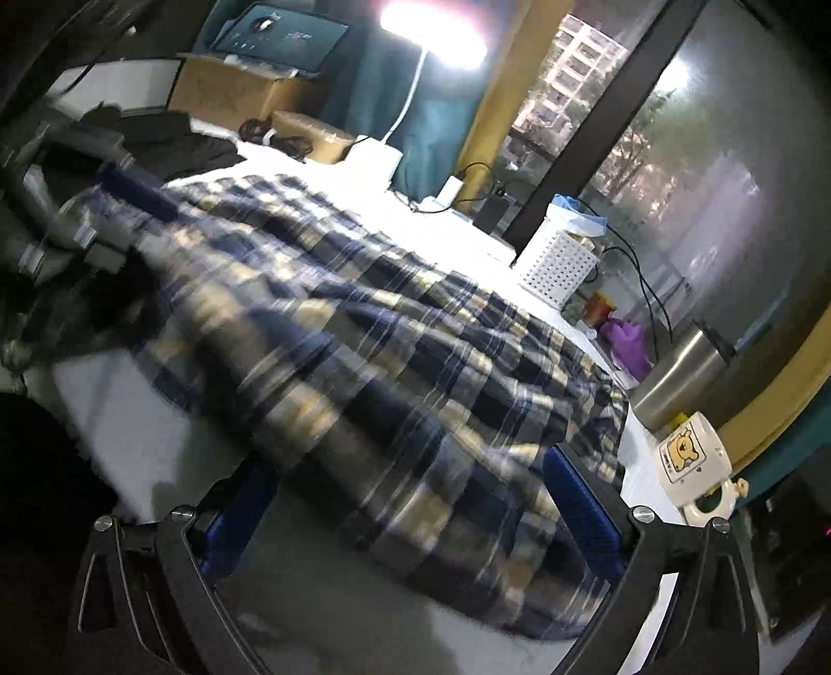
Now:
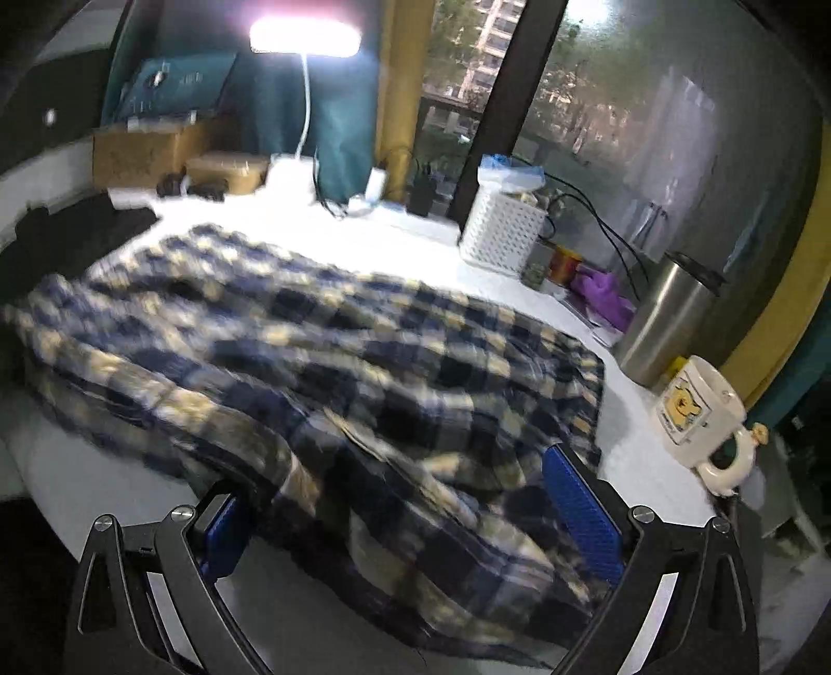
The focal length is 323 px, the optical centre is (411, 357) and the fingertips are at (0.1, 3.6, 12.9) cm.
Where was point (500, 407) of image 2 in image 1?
[567, 412]
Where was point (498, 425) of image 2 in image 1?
[566, 427]
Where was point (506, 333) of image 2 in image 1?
[557, 352]
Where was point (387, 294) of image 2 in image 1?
[465, 290]
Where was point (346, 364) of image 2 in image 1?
[452, 341]
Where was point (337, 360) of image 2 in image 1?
[443, 336]
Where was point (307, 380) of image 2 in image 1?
[420, 350]
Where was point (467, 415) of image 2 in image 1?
[545, 412]
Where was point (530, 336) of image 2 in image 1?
[574, 361]
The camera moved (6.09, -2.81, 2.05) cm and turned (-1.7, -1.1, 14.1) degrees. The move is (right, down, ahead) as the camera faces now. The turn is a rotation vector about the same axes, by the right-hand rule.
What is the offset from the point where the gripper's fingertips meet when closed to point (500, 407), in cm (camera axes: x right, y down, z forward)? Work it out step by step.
Same point in image 1: (567, 412)
Lens distortion: too large to triangulate
Depth ≈ 18.0 cm
Right of the camera ≈ 5.2 cm
Down from the camera ≈ 2.9 cm
Offset = (right, down, depth) − fingertips = (5.2, 2.9, 18.0) − (0.1, 3.6, 12.9) = (5.1, -0.7, 5.1) cm
Between the fingers? no
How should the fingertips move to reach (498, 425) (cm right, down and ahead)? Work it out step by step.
Same point in image 1: (566, 427)
Lens distortion: too large to triangulate
Depth ≈ 16.7 cm
Right of the camera ≈ 4.7 cm
Down from the camera ≈ 3.7 cm
Offset = (right, down, depth) − fingertips = (4.7, 3.7, 16.7) − (0.1, 3.6, 12.9) = (4.6, 0.1, 3.8) cm
Between the fingers? no
